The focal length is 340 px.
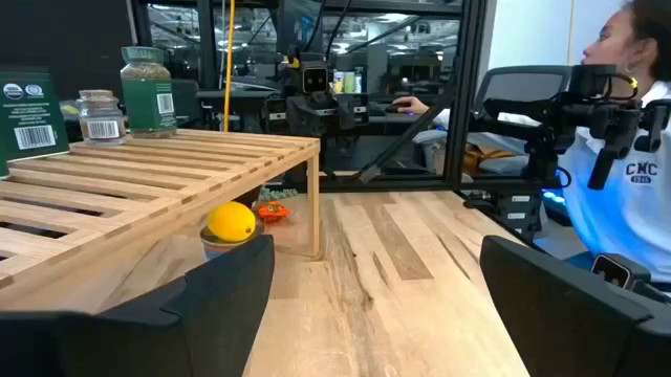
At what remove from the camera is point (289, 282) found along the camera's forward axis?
0.42 m

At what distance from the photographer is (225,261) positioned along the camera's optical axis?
82mm

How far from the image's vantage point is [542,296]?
0.08 m

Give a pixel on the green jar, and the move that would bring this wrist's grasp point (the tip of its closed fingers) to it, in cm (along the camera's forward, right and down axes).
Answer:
(147,93), offset (29.9, -24.1, -13.9)

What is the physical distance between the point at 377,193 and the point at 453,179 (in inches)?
7.21

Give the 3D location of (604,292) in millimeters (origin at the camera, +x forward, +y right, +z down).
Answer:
(67, 53, 20)

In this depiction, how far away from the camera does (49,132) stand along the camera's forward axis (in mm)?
321

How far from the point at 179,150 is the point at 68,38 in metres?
3.36

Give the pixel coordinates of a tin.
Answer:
(215, 250)

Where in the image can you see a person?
[629, 157]

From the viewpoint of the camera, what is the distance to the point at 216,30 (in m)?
1.22

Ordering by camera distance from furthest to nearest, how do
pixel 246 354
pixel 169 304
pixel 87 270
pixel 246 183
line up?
pixel 246 183
pixel 87 270
pixel 246 354
pixel 169 304

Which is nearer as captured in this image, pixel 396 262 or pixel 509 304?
pixel 509 304

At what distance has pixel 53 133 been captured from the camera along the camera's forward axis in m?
0.32

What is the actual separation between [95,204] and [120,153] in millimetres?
160

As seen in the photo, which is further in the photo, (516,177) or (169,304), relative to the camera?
(516,177)

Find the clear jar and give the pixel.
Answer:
(100, 115)

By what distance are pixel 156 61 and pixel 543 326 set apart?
0.49 meters

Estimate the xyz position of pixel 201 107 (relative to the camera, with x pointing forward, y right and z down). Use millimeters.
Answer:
(1183, -477, -298)

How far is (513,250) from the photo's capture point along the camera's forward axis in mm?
89

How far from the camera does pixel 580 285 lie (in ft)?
0.23
